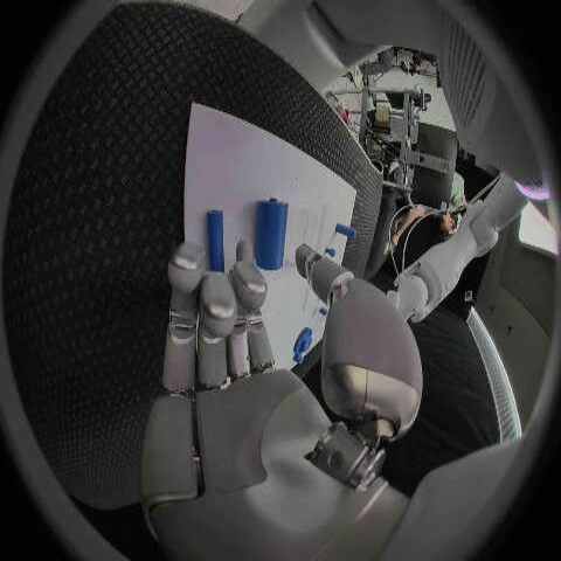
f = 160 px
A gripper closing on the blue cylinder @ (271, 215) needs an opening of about 31 mm.
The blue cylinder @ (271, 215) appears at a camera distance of 152 mm.
